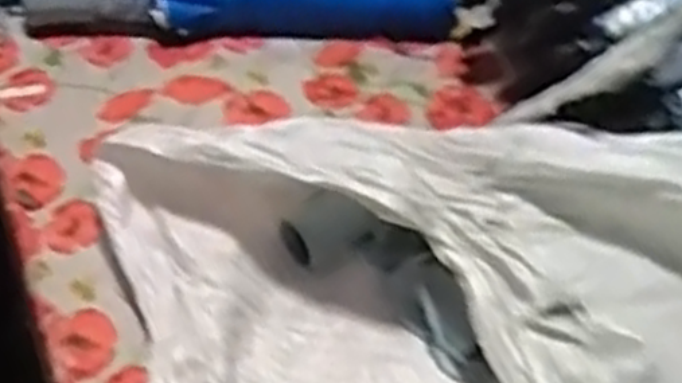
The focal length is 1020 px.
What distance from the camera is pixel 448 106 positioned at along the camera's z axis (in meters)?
0.771

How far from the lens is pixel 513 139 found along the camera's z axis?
64.6cm

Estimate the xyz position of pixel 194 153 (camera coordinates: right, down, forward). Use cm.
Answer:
(-9.1, -2.3, 62.7)

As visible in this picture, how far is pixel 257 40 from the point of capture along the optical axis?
787 millimetres

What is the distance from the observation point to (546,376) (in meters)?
0.573

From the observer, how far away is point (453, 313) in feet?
2.085

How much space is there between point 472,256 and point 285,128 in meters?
0.148

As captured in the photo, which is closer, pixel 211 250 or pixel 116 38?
pixel 211 250

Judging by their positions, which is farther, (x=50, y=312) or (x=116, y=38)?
(x=116, y=38)

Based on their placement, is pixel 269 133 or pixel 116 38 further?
pixel 116 38

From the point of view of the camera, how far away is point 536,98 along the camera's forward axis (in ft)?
2.177

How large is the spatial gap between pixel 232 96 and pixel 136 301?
0.655 ft

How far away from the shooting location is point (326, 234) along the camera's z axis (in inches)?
25.81

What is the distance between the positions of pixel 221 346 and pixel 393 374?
4.46 inches

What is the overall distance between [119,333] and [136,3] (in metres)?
0.269

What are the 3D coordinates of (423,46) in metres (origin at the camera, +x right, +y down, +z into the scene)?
(0.063, -0.114, 0.805)

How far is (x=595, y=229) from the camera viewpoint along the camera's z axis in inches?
24.08

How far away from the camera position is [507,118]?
2.235 feet

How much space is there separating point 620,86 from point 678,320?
145 mm

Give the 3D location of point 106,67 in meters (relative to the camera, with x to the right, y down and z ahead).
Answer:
(-0.179, -0.094, 0.763)

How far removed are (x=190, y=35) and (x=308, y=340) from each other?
0.874 feet
